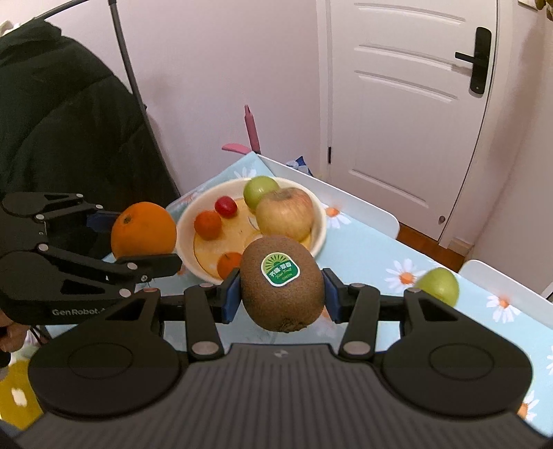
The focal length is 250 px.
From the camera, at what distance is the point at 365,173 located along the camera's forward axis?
1.360 meters

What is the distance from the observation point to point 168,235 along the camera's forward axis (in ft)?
0.598

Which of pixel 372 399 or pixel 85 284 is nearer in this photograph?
pixel 372 399

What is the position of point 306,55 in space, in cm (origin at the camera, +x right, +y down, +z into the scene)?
(12.4, -73.7, 105.2)

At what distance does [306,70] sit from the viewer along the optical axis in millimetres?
1104

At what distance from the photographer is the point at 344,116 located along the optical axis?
4.095ft

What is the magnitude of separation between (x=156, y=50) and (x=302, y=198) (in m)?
0.673

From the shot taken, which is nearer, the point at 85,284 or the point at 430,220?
the point at 85,284

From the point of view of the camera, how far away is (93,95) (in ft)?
1.358

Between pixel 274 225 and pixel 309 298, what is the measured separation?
0.607 ft

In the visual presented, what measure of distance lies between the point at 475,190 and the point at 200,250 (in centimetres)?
117.3

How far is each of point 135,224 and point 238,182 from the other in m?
0.247

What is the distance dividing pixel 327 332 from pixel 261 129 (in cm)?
97.6

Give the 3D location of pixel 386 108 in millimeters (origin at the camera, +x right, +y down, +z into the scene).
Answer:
(494, -482, 1053)

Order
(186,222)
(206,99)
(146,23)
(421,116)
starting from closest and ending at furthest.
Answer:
(186,222), (146,23), (206,99), (421,116)

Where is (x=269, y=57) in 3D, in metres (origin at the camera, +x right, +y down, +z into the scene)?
(-0.042, -0.630, 0.918)

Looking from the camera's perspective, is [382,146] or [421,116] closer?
[421,116]

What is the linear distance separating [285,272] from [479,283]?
293 millimetres

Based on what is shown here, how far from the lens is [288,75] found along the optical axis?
1040 millimetres

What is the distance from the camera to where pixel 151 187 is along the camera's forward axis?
2.035 ft

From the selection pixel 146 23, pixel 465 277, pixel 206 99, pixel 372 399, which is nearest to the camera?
pixel 372 399

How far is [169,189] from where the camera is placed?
26.68 inches

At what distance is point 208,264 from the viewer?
318 mm
